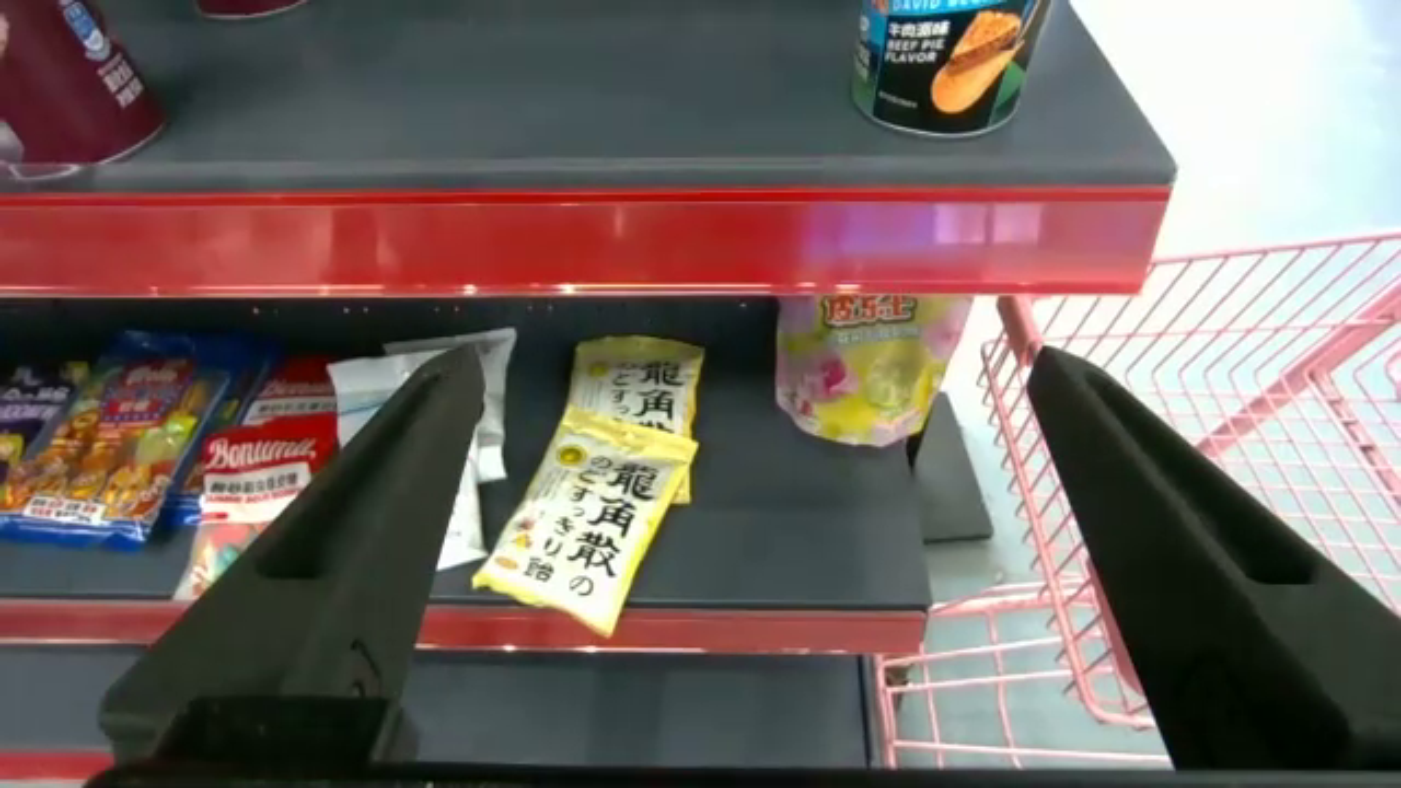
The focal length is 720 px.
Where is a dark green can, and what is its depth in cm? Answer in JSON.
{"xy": [942, 53], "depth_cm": 24.3}
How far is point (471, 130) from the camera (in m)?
0.280
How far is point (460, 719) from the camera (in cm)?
92.2
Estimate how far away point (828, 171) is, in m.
0.255
